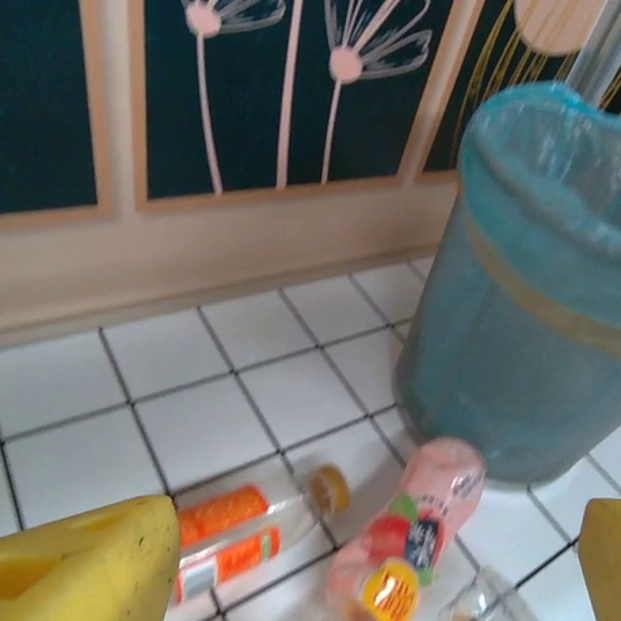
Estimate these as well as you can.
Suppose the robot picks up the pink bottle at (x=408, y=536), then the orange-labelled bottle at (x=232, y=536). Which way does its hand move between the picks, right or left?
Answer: left
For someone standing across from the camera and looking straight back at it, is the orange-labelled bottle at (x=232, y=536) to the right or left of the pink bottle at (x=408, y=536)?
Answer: right
